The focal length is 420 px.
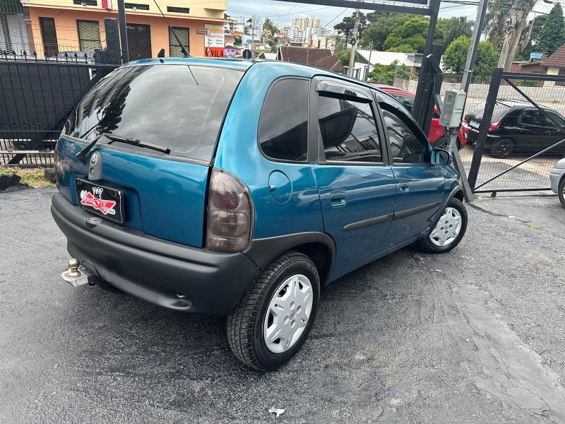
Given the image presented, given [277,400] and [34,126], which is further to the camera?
[34,126]

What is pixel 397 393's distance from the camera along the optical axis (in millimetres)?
2500

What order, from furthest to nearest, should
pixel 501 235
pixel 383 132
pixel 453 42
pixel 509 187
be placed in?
pixel 453 42 → pixel 509 187 → pixel 501 235 → pixel 383 132

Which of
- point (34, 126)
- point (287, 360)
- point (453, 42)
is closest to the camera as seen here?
point (287, 360)

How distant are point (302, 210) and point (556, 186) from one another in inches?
249

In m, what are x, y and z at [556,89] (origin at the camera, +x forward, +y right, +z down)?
(7.39, 4.88, -2.18)

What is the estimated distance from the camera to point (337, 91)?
115 inches

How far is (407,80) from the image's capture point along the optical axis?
29188 millimetres

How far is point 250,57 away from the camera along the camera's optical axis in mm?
2988

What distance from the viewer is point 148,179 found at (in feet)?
7.41

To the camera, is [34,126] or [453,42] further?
[453,42]

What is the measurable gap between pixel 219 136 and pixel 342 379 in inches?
65.1

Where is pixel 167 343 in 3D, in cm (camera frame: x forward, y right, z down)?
(281, -78, 89)

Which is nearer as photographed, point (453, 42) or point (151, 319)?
point (151, 319)

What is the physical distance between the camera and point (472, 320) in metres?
3.40

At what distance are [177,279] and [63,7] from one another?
25.2 m

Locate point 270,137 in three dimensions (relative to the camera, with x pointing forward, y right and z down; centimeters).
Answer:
(238, -7, -43)

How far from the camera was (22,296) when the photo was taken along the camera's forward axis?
10.7 ft

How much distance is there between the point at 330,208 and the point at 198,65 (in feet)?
4.02

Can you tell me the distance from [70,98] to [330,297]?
5.45 meters

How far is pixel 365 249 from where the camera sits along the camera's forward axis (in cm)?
328

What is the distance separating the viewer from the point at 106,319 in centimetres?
302

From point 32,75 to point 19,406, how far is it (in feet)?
18.3
